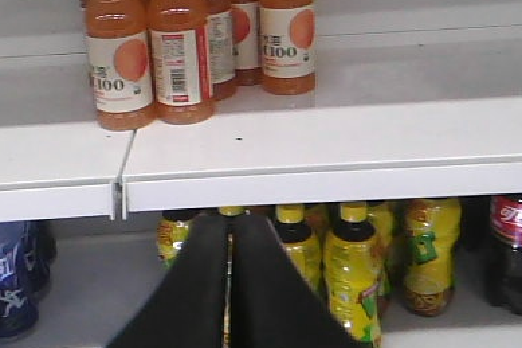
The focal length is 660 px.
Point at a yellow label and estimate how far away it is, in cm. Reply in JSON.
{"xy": [353, 270], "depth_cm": 71.7}
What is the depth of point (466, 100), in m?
0.726
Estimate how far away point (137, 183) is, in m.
0.611
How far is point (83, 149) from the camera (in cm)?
67.4
